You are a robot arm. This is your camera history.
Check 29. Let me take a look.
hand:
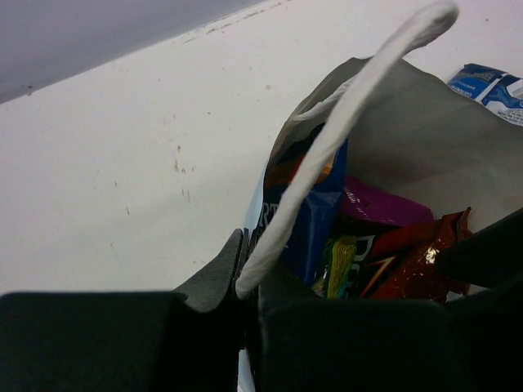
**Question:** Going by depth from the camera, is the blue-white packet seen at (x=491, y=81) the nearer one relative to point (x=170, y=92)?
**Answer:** Yes.

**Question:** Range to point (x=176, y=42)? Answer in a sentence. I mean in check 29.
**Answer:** It's 53.5 centimetres away.

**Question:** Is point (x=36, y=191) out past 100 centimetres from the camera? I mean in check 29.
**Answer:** No.

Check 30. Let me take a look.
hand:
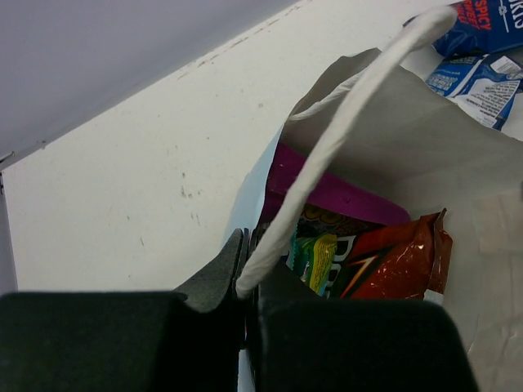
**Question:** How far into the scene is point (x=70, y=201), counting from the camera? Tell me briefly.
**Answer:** 52.6 centimetres from the camera.

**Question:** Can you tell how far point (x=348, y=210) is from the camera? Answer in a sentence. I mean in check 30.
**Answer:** Its depth is about 26.4 centimetres.

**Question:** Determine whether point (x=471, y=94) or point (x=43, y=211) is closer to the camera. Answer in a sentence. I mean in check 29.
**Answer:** Point (x=471, y=94) is nearer.

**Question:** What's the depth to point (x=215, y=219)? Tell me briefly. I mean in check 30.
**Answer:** Around 45.7 centimetres.

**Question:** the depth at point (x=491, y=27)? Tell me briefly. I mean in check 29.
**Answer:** Depth: 47.3 centimetres.

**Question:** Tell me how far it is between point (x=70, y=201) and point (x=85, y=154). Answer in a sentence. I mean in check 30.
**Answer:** It's about 8.6 centimetres.

